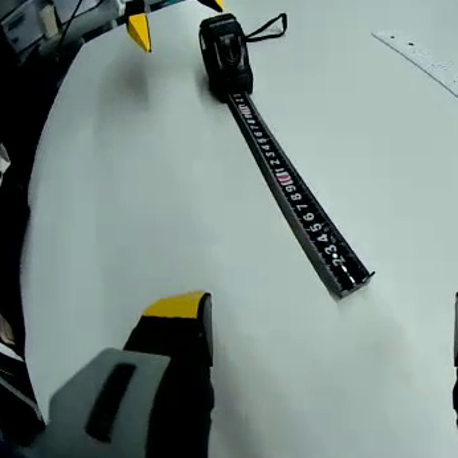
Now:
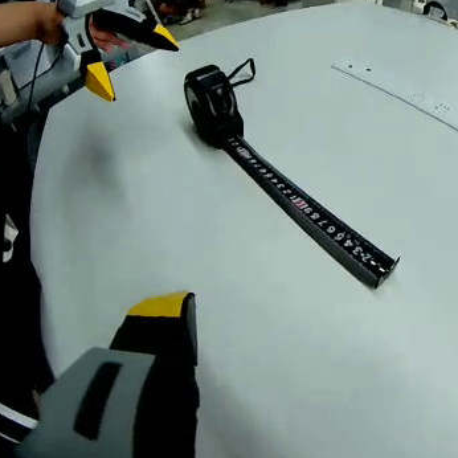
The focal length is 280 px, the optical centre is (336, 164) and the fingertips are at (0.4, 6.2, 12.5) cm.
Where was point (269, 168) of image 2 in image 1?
[265, 132]
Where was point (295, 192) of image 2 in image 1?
[284, 165]
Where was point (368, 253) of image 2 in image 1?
[342, 256]
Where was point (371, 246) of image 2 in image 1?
[347, 249]
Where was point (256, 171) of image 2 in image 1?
[250, 133]
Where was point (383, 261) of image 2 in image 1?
[356, 270]
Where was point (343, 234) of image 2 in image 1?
[320, 226]
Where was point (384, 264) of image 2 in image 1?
[356, 274]
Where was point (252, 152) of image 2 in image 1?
[253, 112]
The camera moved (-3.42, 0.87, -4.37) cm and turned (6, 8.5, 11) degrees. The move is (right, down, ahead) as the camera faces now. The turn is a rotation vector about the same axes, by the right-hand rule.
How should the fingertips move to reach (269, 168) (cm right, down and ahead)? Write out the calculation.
Match in image 1: (265, 132)
Lens distortion: small
Corrected for the turn = (265, 132) rotated by (-6, -8.5, -11) degrees = (217, 179)
Parallax in x = 217 - 269 = -52 px
Pixels from centre = 217 - 336 = -119 px
Depth = (focal length * move right - pixels from centre * move ahead) / parallax = (280 * (-3.42) - (-119) * (-4.37)) / (-52) = (-957.6 - 520.03) / (-52) = -1477.63 / (-52) = 28.4 cm
Right of the camera = (x - centre x) * depth / focal length = (269 - 336) * 28.4 / 280 = -6.8 cm
Down from the camera = (y - centre y) * depth / focal length = (168 - 164) * 28.4 / 280 = 0.4 cm
Offset = (right, down, depth) - fingertips = (-6.8, 0.4, 28.4) - (0.4, 6.2, 12.5) = (-7.2, -5.8, 15.9) cm
Between the fingers? no
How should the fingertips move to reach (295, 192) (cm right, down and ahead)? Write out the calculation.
Match in image 1: (284, 165)
Lens distortion: small
Corrected for the turn = (284, 165) rotated by (-6, -8.5, -11) degrees = (243, 209)
Parallax in x = 243 - 295 = -52 px
Pixels from centre = 243 - 336 = -93 px
Depth = (focal length * move right - pixels from centre * move ahead) / parallax = (280 * (-3.42) - (-93) * (-4.37)) / (-52) = (-957.6 - 406.41) / (-52) = -1364.01 / (-52) = 26.2 cm
Right of the camera = (x - centre x) * depth / focal length = (295 - 336) * 26.2 / 280 = -3.8 cm
Down from the camera = (y - centre y) * depth / focal length = (192 - 164) * 26.2 / 280 = 2.6 cm
Offset = (right, down, depth) - fingertips = (-3.8, 2.6, 26.2) - (0.4, 6.2, 12.5) = (-4.2, -3.6, 13.7) cm
Between the fingers? no
